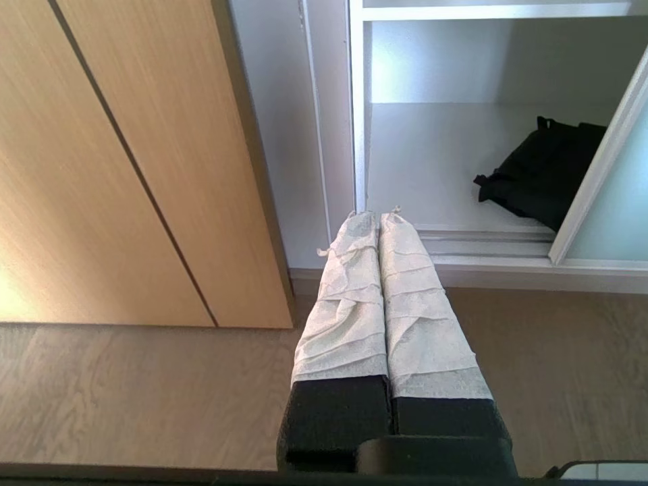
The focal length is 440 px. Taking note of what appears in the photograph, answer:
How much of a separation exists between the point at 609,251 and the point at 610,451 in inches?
14.21

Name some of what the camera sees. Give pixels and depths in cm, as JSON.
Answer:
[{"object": "bottom white shelf", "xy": [418, 161], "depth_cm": 108.1}, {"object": "soft matte black fabric bag", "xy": [539, 169], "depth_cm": 95.2}]

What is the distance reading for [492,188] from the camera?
3.077 feet

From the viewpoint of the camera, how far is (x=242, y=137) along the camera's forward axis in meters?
0.53

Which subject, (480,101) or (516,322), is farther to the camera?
(480,101)

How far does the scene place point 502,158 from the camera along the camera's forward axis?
107.4 cm

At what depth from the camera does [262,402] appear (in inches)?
31.27

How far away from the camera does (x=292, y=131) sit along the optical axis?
0.66m

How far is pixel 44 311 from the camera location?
889mm

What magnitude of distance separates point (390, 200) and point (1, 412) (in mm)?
887

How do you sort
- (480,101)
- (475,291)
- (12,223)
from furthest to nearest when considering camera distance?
(480,101), (475,291), (12,223)

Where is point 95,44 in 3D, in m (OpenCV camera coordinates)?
(-0.232, -0.202, 0.450)

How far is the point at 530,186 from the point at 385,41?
54.4cm

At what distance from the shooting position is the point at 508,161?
1.01 metres

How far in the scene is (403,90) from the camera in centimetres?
123.5

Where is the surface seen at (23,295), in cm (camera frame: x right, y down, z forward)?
(-57.7, 10.0, 84.5)

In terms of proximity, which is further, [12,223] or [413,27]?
[413,27]

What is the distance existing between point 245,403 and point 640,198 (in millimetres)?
774
